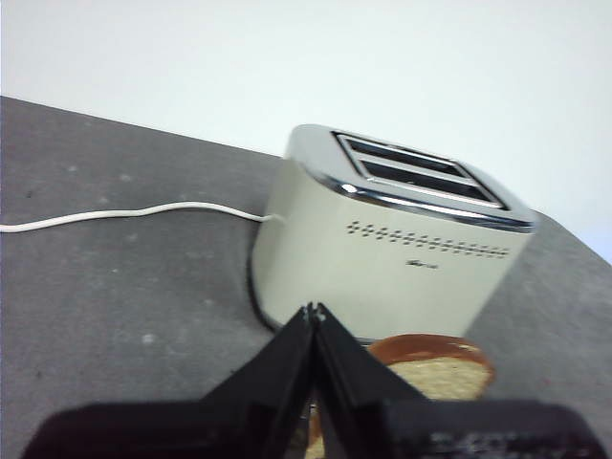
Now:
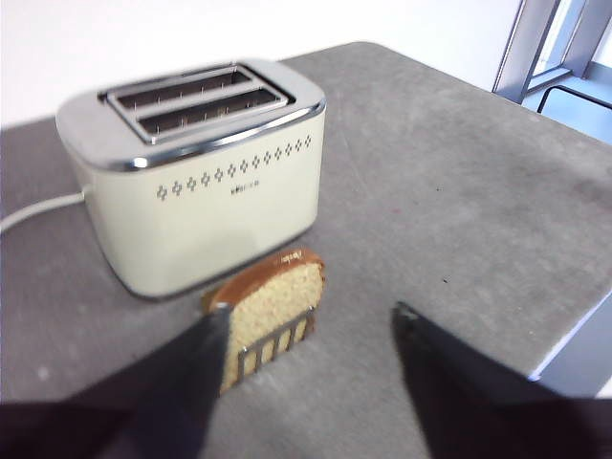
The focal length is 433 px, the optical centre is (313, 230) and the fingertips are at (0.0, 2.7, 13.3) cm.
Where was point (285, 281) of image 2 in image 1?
[448, 371]
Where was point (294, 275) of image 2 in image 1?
[460, 370]
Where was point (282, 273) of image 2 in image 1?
[453, 359]
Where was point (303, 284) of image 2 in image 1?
[461, 388]
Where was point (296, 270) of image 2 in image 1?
[467, 365]
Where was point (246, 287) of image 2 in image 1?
[411, 351]
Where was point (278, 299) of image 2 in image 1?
[429, 388]
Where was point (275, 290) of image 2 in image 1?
[434, 375]
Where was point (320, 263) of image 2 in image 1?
[492, 374]
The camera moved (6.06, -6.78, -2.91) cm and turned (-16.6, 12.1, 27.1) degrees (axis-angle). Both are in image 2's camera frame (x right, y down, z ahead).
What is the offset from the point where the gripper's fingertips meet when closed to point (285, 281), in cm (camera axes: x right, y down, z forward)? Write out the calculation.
In image 1: (448, 371)
Lens distortion: small
With the camera's turn undone = (448, 371) rotated by (16.6, -12.1, -27.1) degrees = (369, 192)
Shift in y = 192 - 281 = -89 px
Pixels from centre = 192 - 230 = -38 px
Depth = (focal length · move down - pixels from centre · move ahead) / shift = (433 · (-6.78) - (-38) · (-2.91)) / (-89) = (-2935.74 - 110.58) / (-89) = -3046.32 / (-89) = 34.2 cm
Right of the camera = (x - centre x) · depth / focal length = (285 - 313) · 34.2 / 433 = -2.2 cm
Down from the camera = (y - centre y) · depth / focal length = (281 - 230) · 34.2 / 433 = 4.0 cm
From the fingertips = (right, down, depth) - fingertips = (-2.2, 4.0, 34.2) - (0.0, 2.7, 13.3) = (-2.2, 1.3, 20.9) cm
Between the fingers? no
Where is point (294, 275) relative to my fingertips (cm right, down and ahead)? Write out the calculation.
In image 1: (460, 370)
Lens distortion: small
With the camera's turn undone = (460, 370) rotated by (16.6, -12.1, -27.1) degrees = (378, 186)
Shift in y = 186 - 275 = -89 px
Pixels from centre = 186 - 230 = -44 px
Depth = (focal length · move down - pixels from centre · move ahead) / shift = (433 · (-6.78) - (-44) · (-2.91)) / (-89) = (-2935.74 - 128.04) / (-89) = -3063.78 / (-89) = 34.4 cm
Right of the camera = (x - centre x) · depth / focal length = (294 - 313) · 34.4 / 433 = -1.5 cm
Down from the camera = (y - centre y) · depth / focal length = (275 - 230) · 34.4 / 433 = 3.6 cm
From the fingertips = (right, down, depth) - fingertips = (-1.5, 3.6, 34.4) - (0.0, 2.7, 13.3) = (-1.5, 0.9, 21.1) cm
Between the fingers? no
